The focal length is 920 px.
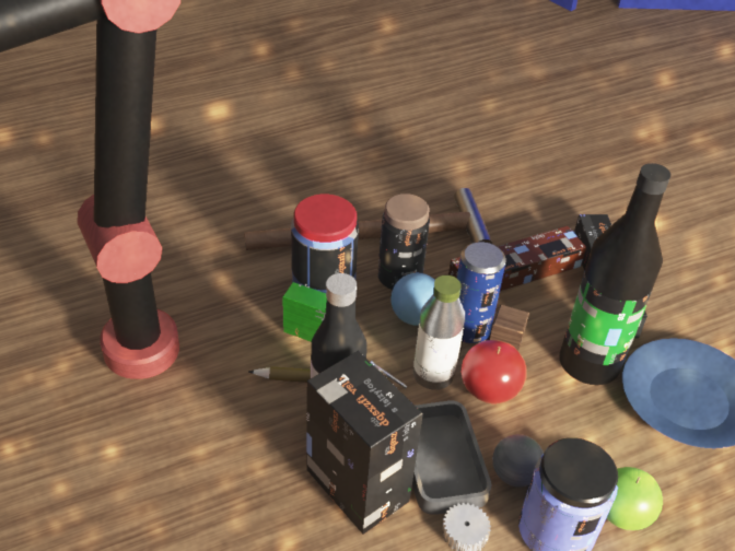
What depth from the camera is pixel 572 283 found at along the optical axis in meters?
1.253

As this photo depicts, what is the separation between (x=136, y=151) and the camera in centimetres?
89.7

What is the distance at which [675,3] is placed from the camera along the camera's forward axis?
69.81 inches

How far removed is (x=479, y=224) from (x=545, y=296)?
0.456ft

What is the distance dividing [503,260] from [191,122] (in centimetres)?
62.9

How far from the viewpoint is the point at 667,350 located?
1159mm

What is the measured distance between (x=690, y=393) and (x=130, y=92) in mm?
740

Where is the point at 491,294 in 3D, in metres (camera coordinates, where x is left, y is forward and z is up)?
(-0.148, 1.104, -0.023)

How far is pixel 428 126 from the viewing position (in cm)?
149.0

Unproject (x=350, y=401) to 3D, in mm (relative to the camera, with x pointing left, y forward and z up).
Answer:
(17, 893, -123)

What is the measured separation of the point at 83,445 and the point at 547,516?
20.34 inches

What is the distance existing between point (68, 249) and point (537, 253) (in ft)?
2.104

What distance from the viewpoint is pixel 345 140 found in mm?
1454

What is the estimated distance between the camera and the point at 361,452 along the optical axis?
0.879m

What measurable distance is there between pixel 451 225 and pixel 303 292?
0.277m

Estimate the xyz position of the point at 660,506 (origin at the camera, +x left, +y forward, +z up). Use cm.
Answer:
(-30.3, 96.9, -24.0)

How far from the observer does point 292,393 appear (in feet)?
3.608

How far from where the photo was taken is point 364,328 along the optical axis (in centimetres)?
117.8
